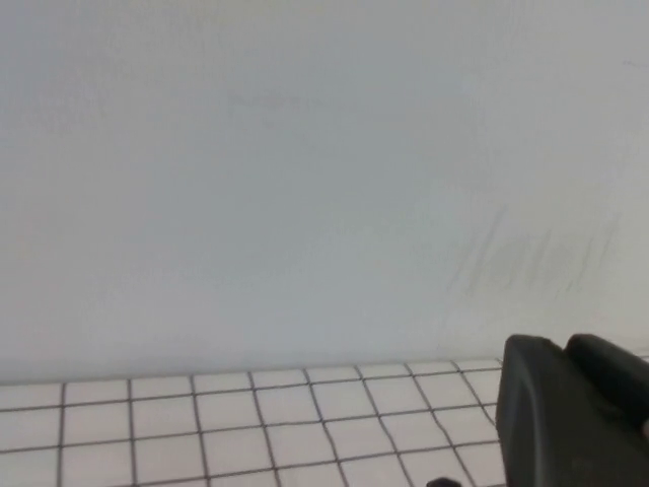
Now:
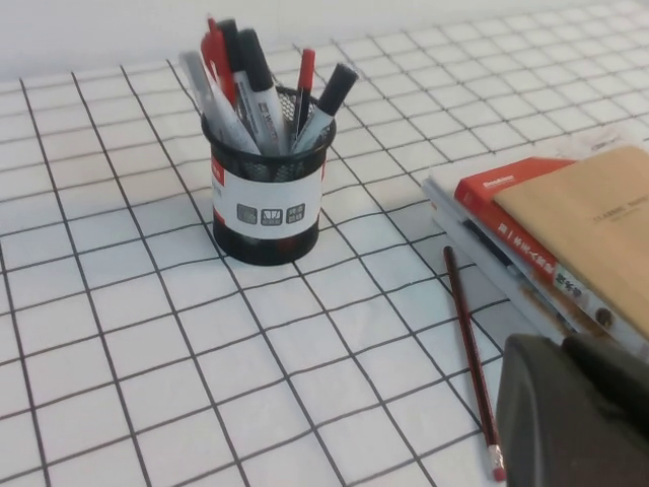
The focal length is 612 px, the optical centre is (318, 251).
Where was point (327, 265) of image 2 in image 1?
out of view
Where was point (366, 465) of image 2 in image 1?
out of view
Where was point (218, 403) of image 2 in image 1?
out of view
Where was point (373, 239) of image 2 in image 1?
out of view
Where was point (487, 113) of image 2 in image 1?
out of view
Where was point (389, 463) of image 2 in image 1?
out of view
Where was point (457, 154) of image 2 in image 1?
out of view
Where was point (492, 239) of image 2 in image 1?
out of view
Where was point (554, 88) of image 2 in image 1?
out of view
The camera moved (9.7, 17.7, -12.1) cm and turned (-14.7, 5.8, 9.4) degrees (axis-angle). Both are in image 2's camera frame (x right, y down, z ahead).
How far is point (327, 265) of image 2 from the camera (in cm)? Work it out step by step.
Same point in image 1: out of view, so can't triangulate
Depth by eye ≈ 46.4 cm
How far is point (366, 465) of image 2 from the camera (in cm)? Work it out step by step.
Same point in image 1: out of view, so can't triangulate
Depth by eye ≈ 35.2 cm
